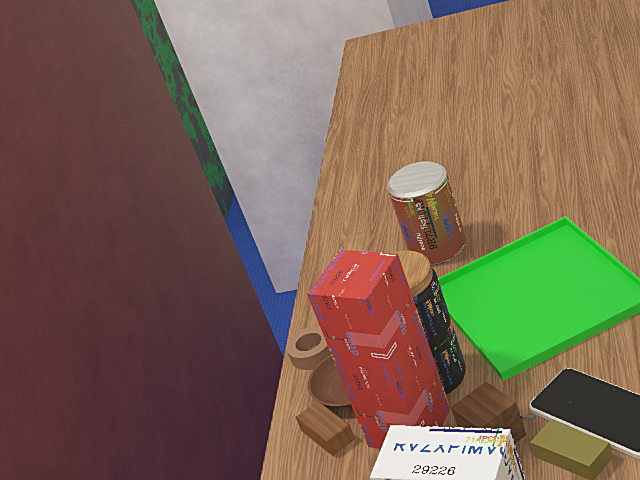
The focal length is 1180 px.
1. I want the one farther from the camera, the block at x=571, y=450 or pixel x=445, y=281.
pixel x=445, y=281
2. What's the camera's distance to the box at x=378, y=343 (feet)? Round it.
approximately 4 feet
3. The can at x=427, y=211 is how far from the camera (feet)? Round it.
approximately 5 feet
4. what is distance of the tray at x=539, y=296 to the camera
Give it in feet. Round it.
approximately 4 feet
5. How far into the scene is pixel x=6, y=77, counting from the camera (feet)? Round it.
approximately 5 feet
6. I wonder if pixel x=441, y=420 is further away from the camera than pixel x=402, y=182. Yes or no?
no
7. Judge whether pixel x=429, y=234 lies more than 3.3 feet away from the camera. Yes or no?
yes
8. Pixel x=506, y=337 — depth (feet)? Round it.
approximately 4 feet
